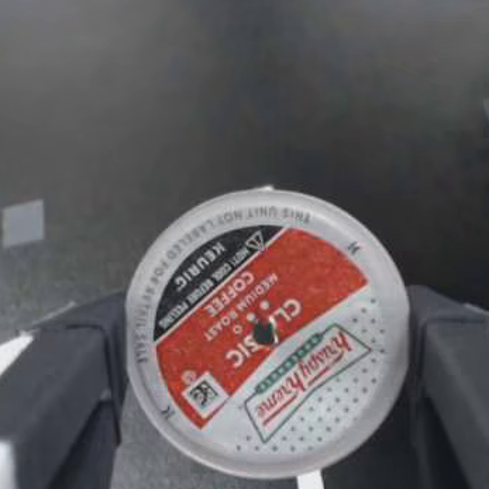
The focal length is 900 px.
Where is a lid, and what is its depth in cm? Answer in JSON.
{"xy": [268, 300], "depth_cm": 12.2}
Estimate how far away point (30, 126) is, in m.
0.426
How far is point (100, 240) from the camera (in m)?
0.386
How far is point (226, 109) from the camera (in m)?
0.408
